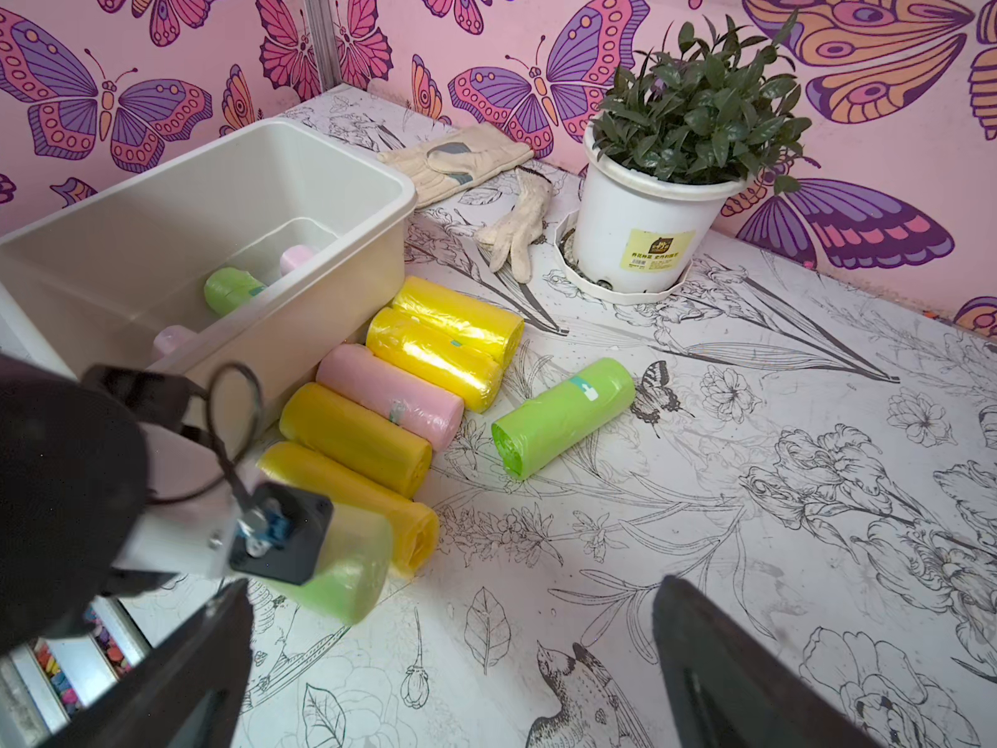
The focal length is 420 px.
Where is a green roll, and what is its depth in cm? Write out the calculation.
Location: (582, 403)
Edge pixels: (501, 456), (627, 372)
Apparent span = √((627 − 501)² + (456 − 372)²) = 151 px
Physical span ≈ 13.3 cm
Depth = focal length × physical span ÷ apparent span = 420 × 13.3 ÷ 151 = 37.0 cm
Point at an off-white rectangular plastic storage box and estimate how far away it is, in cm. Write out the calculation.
Location: (96, 276)
Edge pixels: (164, 165), (272, 400)
Apparent span = √((272 − 164)² + (400 − 165)²) = 259 px
Physical span ≈ 22.9 cm
Depth = focal length × physical span ÷ apparent span = 420 × 22.9 ÷ 259 = 37.1 cm
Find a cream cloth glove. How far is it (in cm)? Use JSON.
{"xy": [508, 237], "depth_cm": 51.9}
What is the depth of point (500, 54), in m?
0.647
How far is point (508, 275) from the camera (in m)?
0.519
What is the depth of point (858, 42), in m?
0.419
